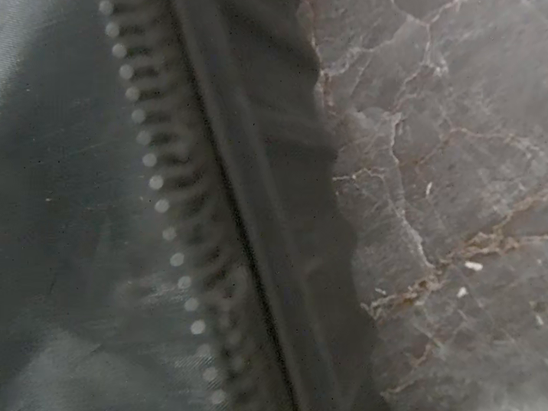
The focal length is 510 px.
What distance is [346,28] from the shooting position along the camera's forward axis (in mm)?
141

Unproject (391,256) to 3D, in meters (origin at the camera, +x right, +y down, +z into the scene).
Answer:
(0.033, 0.013, 0.137)

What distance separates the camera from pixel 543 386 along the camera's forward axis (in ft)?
0.380

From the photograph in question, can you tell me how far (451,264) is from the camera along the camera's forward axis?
127 mm

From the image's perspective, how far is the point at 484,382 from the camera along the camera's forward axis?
124 mm

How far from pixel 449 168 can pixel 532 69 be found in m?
0.031

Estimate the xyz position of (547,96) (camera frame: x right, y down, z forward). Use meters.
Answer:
(0.066, -0.025, 0.112)

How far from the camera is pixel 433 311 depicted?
130 millimetres

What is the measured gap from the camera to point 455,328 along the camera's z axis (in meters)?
0.128

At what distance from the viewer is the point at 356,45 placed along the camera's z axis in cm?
14.0

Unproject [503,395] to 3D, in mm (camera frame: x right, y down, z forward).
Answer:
(58, 45, 121)

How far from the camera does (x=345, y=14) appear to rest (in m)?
0.141

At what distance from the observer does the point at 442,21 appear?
12.6cm
